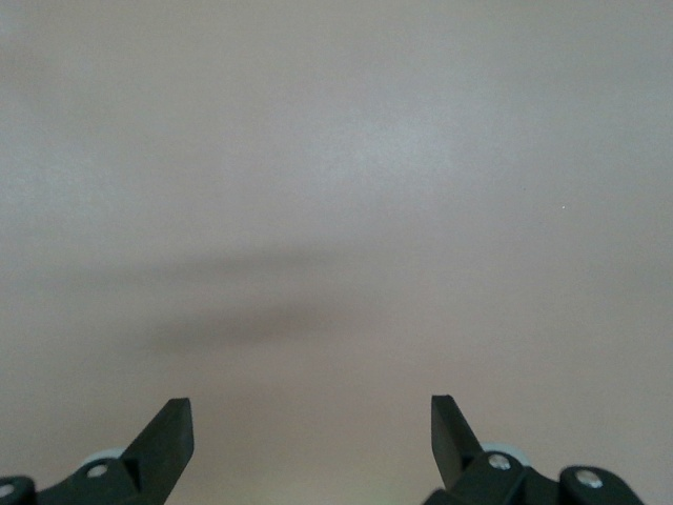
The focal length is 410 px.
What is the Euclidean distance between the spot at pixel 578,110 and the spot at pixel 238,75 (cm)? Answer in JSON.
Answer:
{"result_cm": 48.9}
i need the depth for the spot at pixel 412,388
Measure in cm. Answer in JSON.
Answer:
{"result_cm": 64.3}
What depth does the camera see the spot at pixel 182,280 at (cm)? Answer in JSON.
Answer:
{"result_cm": 61.3}
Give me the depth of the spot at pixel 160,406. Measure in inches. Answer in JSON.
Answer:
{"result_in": 25.3}
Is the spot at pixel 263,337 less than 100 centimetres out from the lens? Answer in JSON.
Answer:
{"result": true}
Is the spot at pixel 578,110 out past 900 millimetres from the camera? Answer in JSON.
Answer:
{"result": false}
